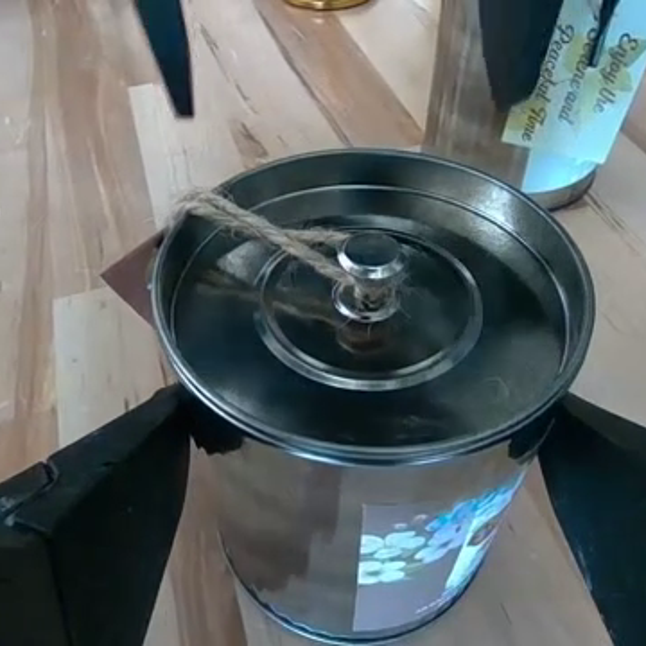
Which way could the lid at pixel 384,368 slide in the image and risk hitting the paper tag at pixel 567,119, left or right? Right
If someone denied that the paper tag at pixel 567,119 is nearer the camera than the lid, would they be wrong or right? Right
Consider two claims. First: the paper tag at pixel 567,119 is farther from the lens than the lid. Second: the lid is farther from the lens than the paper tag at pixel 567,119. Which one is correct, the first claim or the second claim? The first claim
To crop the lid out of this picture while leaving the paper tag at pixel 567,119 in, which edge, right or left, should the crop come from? Left
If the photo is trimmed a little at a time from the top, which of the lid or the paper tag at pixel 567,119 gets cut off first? The paper tag
